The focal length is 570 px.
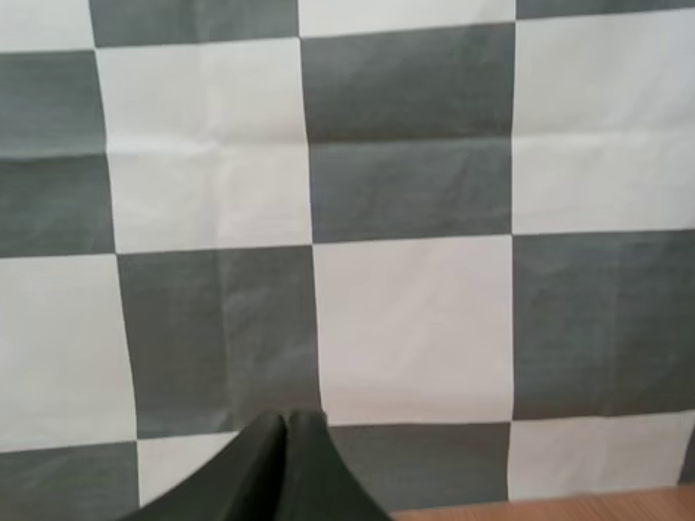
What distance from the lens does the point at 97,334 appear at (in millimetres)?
459

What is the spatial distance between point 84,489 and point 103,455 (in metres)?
0.032

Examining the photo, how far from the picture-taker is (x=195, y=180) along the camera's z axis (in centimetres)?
44.8

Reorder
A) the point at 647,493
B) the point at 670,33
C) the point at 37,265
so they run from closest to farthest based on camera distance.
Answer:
the point at 670,33 → the point at 37,265 → the point at 647,493

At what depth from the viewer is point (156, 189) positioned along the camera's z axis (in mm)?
447

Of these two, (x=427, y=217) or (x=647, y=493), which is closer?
(x=427, y=217)

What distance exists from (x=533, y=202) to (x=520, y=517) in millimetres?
265

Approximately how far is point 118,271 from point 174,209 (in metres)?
0.067

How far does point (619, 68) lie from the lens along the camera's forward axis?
1.385 ft

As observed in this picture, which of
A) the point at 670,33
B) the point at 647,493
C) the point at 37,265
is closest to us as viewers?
the point at 670,33

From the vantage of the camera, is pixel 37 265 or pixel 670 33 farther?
pixel 37 265

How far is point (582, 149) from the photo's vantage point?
43.5 cm

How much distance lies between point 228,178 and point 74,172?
11.8 centimetres

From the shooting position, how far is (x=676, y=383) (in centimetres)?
46.7

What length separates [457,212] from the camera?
0.447 meters

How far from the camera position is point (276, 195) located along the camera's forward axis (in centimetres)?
45.0

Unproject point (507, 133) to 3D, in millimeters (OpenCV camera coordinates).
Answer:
(122, -97, 436)

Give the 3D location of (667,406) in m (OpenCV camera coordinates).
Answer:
(0.271, 0.124, 0.473)

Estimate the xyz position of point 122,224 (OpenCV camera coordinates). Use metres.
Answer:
(-0.176, -0.028, 0.449)

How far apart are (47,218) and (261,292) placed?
0.174m

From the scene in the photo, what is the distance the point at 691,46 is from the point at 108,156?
443mm

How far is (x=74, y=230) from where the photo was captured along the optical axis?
0.447 metres
